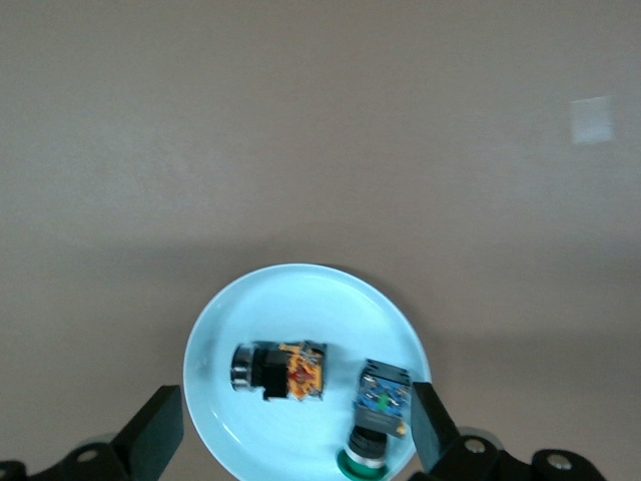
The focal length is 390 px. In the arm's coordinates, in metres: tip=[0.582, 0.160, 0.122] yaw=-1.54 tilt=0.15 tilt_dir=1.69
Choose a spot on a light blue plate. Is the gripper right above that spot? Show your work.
Light blue plate: pixel (300, 291)
Where the gripper would land: (336, 309)
Gap right in the picture ≈ -0.028 m
Gap up in the picture ≈ 0.014 m
Picture right, in the arm's axes = (cos(yaw), sin(yaw)) = (cos(-1.54), sin(-1.54)) = (0.031, -1.000)
Picture up, in the arm's axes = (-sin(yaw), cos(yaw)) = (1.000, 0.031)
Move = gap right × picture right + gap up × picture up = -0.028 × (0.031, -1.000) + 0.014 × (1.000, 0.031) = (0.013, 0.028) m
Goal = tip + move = (0.582, 0.160) + (0.013, 0.028) = (0.595, 0.188) m
Distance to move = √(0.013² + 0.028²) = 0.031 m
Lined up (within 0.02 m)? 0.031 ≥ 0.02, so no
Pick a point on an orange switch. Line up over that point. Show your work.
Orange switch: pixel (281, 369)
Where the gripper would land: (336, 309)
Gap right in the picture ≈ -0.037 m
Gap up in the picture ≈ -0.037 m
Picture right, in the arm's axes = (cos(yaw), sin(yaw)) = (cos(-1.54), sin(-1.54)) = (0.031, -1.000)
Picture up, in the arm's axes = (-sin(yaw), cos(yaw)) = (1.000, 0.031)
Move = gap right × picture right + gap up × picture up = -0.037 × (0.031, -1.000) + (-0.037) × (1.000, 0.031) = (-0.038, 0.036) m
Goal = tip + move = (0.582, 0.160) + (-0.038, 0.036) = (0.544, 0.196) m
Distance to move = √((-0.038)² + 0.036²) = 0.052 m
Already lined up (within 0.02 m)? 0.052 ≥ 0.02, so no
